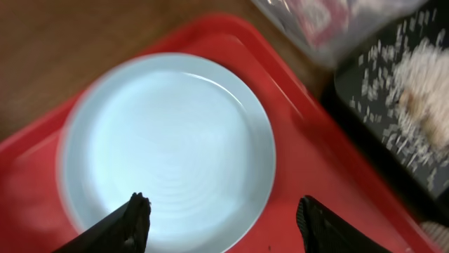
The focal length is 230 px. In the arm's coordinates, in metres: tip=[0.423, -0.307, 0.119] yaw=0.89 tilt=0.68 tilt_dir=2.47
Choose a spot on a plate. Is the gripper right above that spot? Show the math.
Plate: pixel (169, 139)
Spot straight below the gripper: (223, 192)
Error right in the picture ≈ -0.051 m
Error up in the picture ≈ 0.047 m
Picture right, in the arm's axes = (cos(yaw), sin(yaw)) = (cos(0.89), sin(0.89)) = (0.629, 0.777)
Picture up, in the arm's axes = (-sin(yaw), cos(yaw)) = (-0.777, 0.629)
Move = error right * picture right + error up * picture up = -0.051 * (0.629, 0.777) + 0.047 * (-0.777, 0.629) = (-0.069, -0.010) m
Goal = tip + move = (0.423, -0.307) + (-0.069, -0.010) = (0.354, -0.317) m
Length of the move = sqrt((-0.069)^2 + (-0.010)^2) = 0.070 m
Lined up (within 0.02 m)? 0.070 >= 0.02, so no
